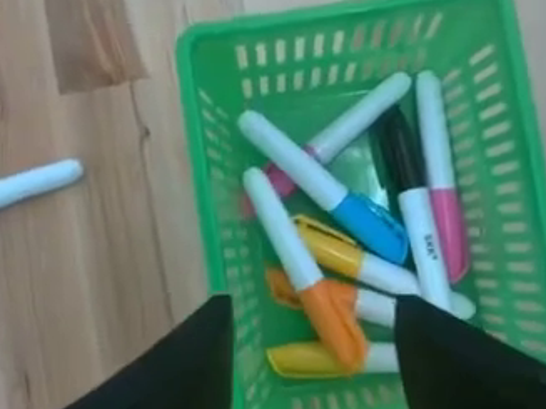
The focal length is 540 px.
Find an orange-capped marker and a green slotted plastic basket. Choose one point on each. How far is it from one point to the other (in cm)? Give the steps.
Orange-capped marker: pixel (339, 333), depth ≈ 21.4 cm
Green slotted plastic basket: pixel (288, 64), depth ≈ 20.7 cm
Difference in the image plane ≈ 10.6 cm
Depth difference = 21.4 − 20.7 = 0.7 cm
Total distance = √(difference in the image plane² + depth difference²) = √(10.6² + 0.7²) = 10.6 cm
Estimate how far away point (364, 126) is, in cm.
22.4
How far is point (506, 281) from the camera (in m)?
0.199
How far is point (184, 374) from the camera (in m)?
0.072
